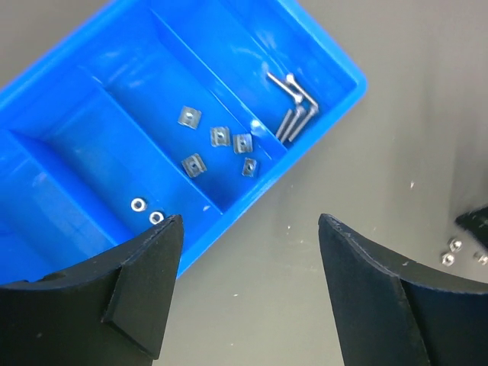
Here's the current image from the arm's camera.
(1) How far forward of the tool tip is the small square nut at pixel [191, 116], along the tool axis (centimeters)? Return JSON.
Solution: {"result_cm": 17.7}
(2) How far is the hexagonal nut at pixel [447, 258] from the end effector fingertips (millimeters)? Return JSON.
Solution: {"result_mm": 311}
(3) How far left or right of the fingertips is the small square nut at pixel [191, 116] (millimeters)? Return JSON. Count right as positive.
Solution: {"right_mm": -63}
